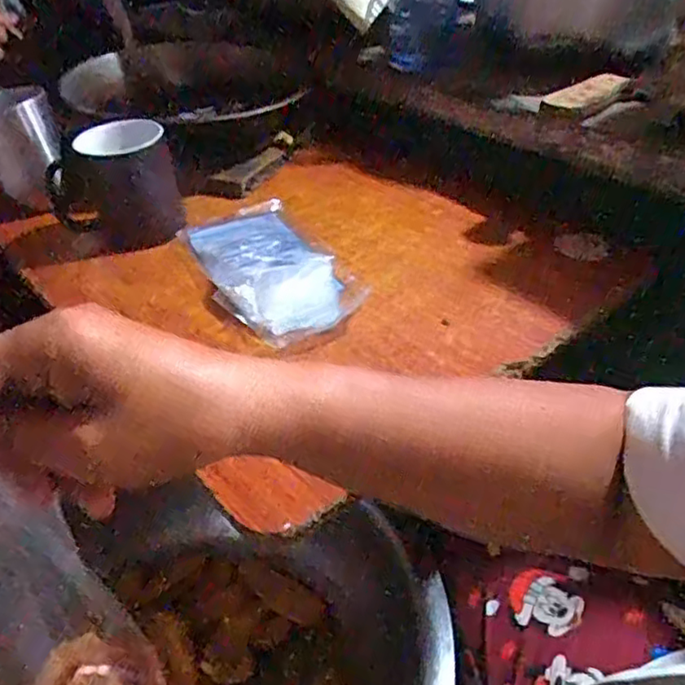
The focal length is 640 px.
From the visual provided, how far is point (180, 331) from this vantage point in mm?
541

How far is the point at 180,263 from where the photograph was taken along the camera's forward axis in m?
0.584

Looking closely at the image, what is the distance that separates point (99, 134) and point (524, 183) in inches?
16.38

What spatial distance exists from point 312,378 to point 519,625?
1.151ft

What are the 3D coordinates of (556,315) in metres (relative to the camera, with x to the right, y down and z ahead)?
(0.171, -0.022, 0.513)

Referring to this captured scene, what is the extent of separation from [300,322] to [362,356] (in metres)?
0.061

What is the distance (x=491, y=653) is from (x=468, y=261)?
1.065 feet

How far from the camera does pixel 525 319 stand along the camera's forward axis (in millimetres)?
502

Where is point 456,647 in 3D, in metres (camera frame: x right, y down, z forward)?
(0.093, 0.250, 0.524)

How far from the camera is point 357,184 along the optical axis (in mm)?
686

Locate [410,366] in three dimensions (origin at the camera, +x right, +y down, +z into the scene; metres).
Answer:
(0.051, 0.017, 0.473)

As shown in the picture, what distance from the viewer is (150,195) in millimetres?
636

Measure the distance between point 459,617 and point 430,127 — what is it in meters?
0.495

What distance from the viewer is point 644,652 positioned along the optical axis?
0.463 meters

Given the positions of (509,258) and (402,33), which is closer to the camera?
(509,258)

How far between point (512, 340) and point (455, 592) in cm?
22.9

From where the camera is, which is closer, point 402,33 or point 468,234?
point 468,234

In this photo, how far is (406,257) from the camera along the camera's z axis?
0.577 meters

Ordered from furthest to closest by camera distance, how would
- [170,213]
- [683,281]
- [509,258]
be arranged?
[170,213] → [509,258] → [683,281]

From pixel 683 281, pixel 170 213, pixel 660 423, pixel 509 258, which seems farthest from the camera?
pixel 170 213

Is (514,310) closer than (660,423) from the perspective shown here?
No

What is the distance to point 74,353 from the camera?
22.0 centimetres

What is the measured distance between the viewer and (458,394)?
0.312 meters
